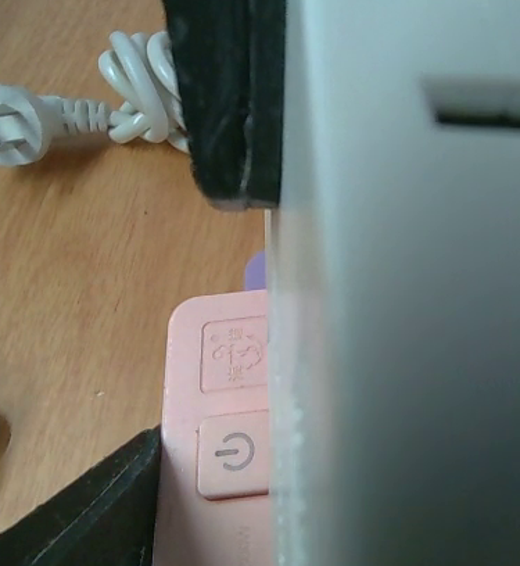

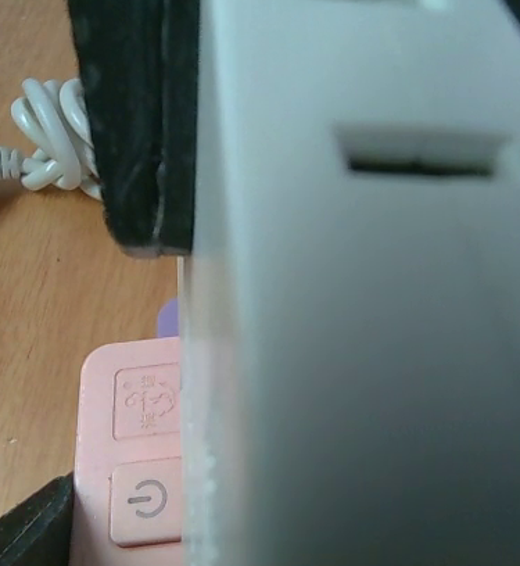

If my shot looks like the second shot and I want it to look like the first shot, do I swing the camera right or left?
Left.
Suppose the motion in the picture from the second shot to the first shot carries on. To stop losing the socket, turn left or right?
Right.
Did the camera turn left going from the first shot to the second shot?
No.
